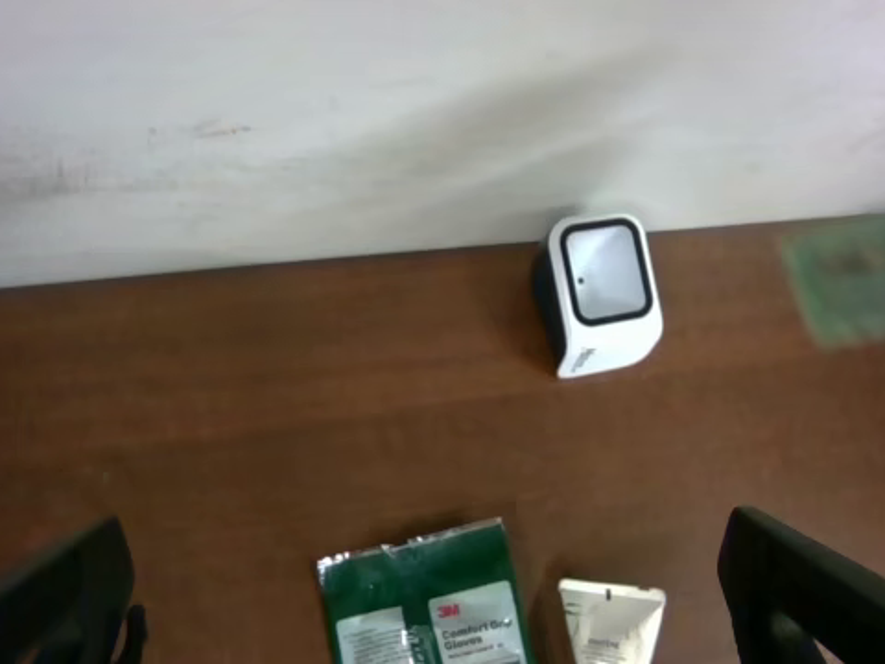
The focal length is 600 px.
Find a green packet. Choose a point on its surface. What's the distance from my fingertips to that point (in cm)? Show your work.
Where the fingertips would meet: at (425, 546), depth ≈ 9.5 cm
Green packet: at (421, 598), depth ≈ 43.6 cm
Ahead = object depth - fingertip depth = 43.6 - 9.5 = 34.1 cm
Right of the fingertips ≈ -0.7 cm
Down from the fingertips ≈ 15.9 cm
Total distance = √(ahead² + right² + down²) = √(34.1² + (-0.7)² + 15.9²) = 37.6 cm
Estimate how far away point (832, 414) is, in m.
0.560
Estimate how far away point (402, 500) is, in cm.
47.9
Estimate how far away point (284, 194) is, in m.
0.460
